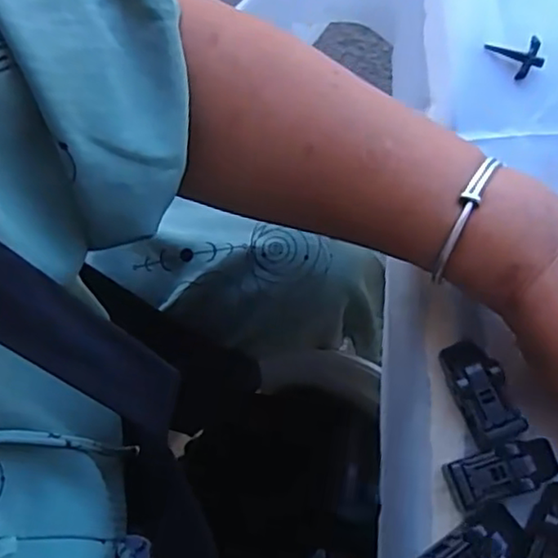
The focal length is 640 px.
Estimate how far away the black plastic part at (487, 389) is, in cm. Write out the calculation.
Edges: (458, 342), (506, 442)
Actual size ≈ 5.3 cm
Size in the image = √((506 − 458)² + (442 − 342)²) = 111 px
Depth = focal length × actual size ÷ size in the image = 640 × 5.3 ÷ 111 = 30.6 cm
